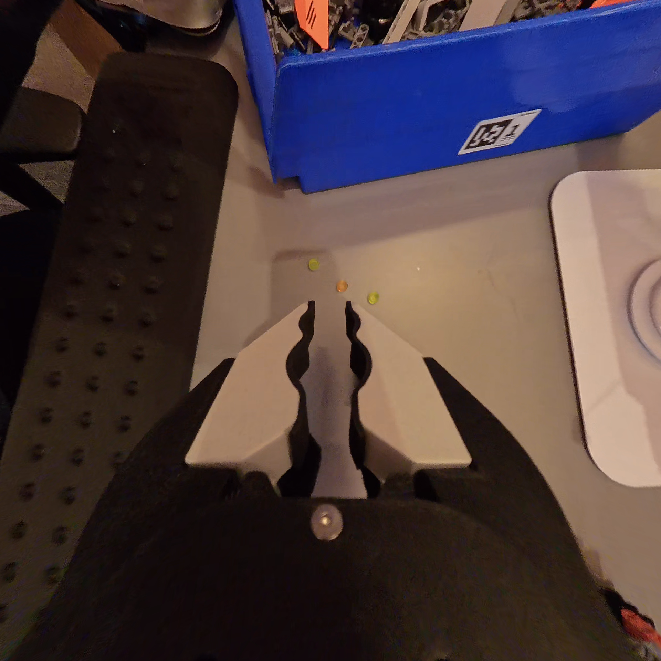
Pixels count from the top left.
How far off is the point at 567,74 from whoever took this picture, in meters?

~0.145 meters

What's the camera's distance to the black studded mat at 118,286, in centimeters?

~18.0 centimeters

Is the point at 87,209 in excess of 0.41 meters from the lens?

no

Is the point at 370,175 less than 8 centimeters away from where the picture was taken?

no

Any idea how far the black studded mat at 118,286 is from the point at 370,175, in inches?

~7.4 inches

